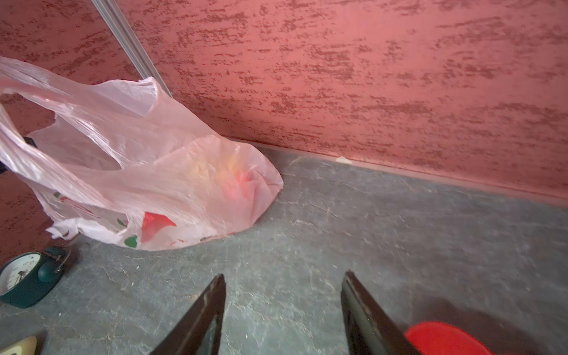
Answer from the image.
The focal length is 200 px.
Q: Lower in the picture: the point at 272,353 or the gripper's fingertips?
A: the point at 272,353
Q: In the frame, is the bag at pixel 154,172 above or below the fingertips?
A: above
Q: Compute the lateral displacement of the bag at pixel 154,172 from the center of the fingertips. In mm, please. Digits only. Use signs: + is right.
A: -139
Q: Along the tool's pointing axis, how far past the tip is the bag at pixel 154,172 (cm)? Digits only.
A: 14.0
